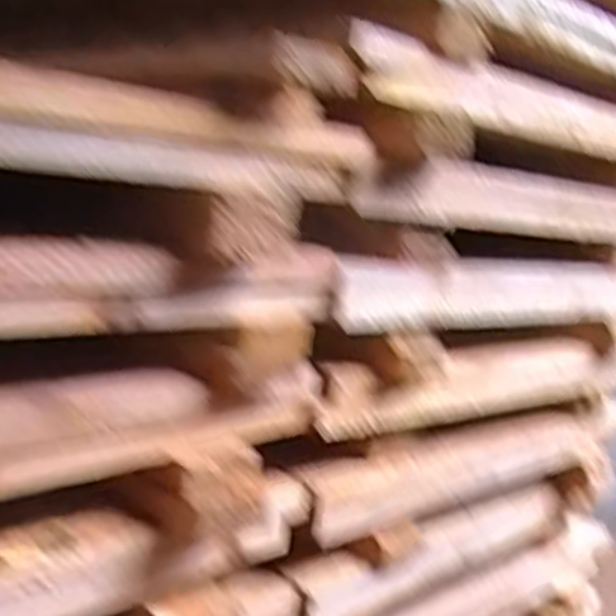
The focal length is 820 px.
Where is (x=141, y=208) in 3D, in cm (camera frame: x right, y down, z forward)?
(-8.4, -5.0, 41.7)

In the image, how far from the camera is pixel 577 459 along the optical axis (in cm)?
81.0

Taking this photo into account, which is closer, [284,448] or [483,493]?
[284,448]

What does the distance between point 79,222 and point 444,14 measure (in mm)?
288

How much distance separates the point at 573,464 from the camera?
0.810 meters

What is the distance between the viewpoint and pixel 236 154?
43.8 cm

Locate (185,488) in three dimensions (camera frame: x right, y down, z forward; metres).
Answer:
(-0.066, 0.098, 0.453)

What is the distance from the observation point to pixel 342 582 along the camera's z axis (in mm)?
600

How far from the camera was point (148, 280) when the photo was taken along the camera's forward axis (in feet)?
1.372

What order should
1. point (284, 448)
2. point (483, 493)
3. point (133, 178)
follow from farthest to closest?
point (483, 493) > point (284, 448) > point (133, 178)

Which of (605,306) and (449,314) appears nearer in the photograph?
(449,314)

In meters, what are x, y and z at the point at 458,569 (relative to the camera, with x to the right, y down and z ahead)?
(0.130, 0.226, 0.714)

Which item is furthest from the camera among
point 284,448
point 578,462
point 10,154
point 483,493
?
point 578,462

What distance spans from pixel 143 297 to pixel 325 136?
148mm

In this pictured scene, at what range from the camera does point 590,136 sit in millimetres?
707

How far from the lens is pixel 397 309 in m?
0.562

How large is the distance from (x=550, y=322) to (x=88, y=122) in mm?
465

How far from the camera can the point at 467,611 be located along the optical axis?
0.744 metres

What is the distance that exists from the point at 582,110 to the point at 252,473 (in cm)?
43.9

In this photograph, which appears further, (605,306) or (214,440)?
(605,306)

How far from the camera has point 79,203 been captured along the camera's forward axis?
398 mm

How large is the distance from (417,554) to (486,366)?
6.39 inches

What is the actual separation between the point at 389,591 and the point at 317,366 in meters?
0.206
